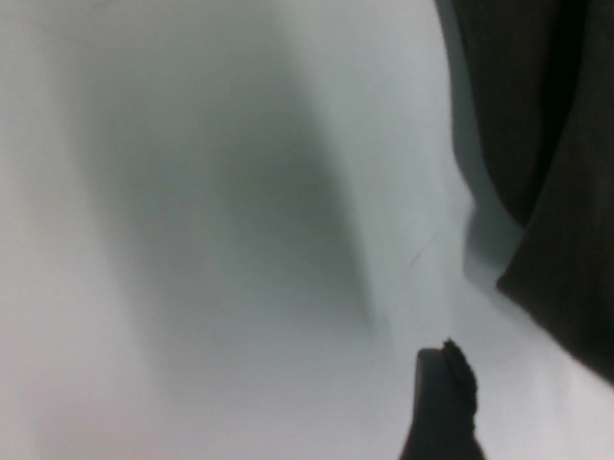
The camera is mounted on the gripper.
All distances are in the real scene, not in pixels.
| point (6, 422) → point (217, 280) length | 0.071 metres |
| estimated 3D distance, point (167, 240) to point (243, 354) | 0.037 metres |
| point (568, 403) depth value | 0.164 metres |
